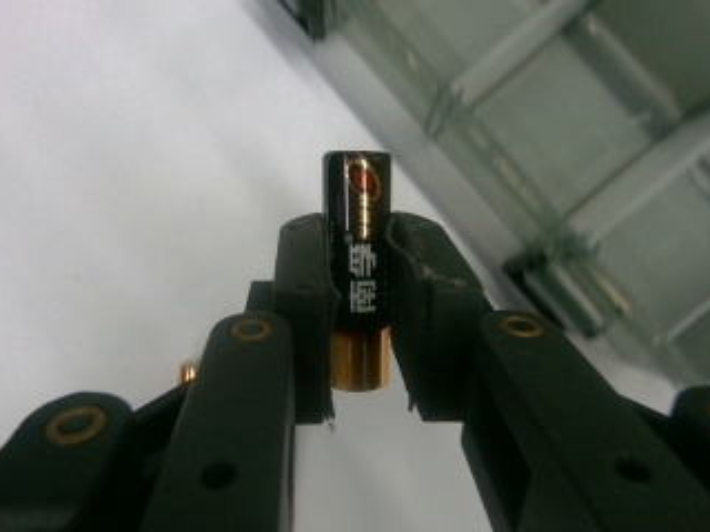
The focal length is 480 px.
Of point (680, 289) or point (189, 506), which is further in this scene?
point (680, 289)

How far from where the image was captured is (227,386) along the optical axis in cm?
6.1

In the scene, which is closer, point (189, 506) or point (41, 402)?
point (189, 506)

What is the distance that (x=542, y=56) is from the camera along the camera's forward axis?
0.157m

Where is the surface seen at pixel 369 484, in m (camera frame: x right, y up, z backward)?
(0.004, -0.071, -0.156)

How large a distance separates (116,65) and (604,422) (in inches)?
6.71

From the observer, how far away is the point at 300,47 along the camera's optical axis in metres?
0.156

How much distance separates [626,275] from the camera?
0.157m

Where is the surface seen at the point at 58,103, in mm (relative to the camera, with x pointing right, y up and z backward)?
(-101, 56, -156)

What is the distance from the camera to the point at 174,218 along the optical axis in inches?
6.13

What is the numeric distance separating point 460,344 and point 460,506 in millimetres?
99

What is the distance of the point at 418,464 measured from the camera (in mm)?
156

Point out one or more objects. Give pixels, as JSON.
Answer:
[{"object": "black battery", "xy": [358, 260]}]

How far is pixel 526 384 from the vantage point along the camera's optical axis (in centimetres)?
6.4

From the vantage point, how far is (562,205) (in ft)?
0.514

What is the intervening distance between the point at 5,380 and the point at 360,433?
12.2cm

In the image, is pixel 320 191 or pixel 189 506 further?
pixel 320 191

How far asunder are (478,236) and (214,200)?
0.086m
